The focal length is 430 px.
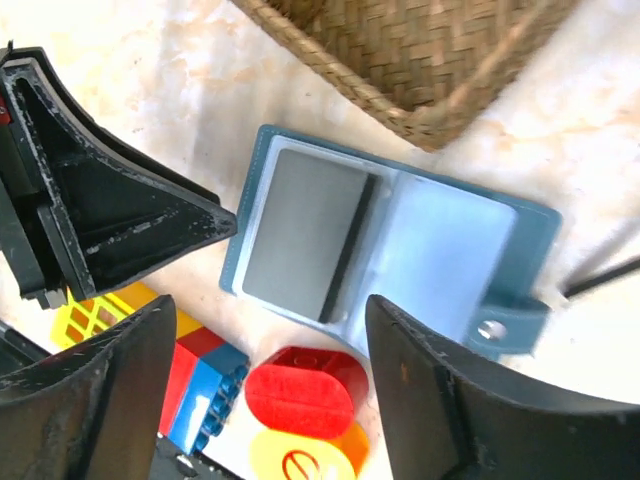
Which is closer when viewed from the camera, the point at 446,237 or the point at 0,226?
the point at 0,226

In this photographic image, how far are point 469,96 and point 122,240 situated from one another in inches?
6.25

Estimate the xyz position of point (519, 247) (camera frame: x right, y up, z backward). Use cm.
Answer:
(8.9, -0.3, -20.1)

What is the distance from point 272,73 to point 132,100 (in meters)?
0.11

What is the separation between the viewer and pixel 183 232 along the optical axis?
212mm

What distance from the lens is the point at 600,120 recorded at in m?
0.20

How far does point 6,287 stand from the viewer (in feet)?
1.17

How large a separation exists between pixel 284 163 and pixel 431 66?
8.8 centimetres

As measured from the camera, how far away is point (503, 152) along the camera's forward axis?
0.700 feet

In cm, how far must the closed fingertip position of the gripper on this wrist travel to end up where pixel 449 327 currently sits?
8.6

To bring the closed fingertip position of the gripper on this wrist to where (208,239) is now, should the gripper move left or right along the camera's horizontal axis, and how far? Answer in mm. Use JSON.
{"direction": "left", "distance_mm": 41}

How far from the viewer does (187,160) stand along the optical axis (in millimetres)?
275

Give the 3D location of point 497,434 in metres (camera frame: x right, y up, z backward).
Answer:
(0.025, -0.028, -0.064)

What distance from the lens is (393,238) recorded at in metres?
0.21

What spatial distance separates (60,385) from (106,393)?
0.052 feet

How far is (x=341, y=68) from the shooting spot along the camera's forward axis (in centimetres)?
17.4

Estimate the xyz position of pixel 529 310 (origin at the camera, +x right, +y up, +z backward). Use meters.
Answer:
(0.093, -0.031, -0.201)

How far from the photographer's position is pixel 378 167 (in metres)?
0.23

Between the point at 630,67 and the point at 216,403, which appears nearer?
the point at 630,67

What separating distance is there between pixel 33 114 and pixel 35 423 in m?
0.14

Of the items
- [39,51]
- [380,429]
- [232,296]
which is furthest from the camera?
[232,296]

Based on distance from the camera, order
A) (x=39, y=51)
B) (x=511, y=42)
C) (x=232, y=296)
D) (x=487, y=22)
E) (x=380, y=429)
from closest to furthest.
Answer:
(x=511, y=42) → (x=39, y=51) → (x=487, y=22) → (x=380, y=429) → (x=232, y=296)

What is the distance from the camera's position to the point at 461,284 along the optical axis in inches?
7.42

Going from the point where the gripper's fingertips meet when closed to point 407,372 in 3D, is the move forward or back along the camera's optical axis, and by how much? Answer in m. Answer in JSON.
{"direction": "back", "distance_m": 0.042}

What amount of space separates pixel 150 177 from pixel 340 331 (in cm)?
13.2

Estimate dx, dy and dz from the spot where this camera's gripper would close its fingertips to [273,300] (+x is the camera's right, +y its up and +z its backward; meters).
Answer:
(-0.010, -0.013, -0.099)

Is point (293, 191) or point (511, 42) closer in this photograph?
point (511, 42)
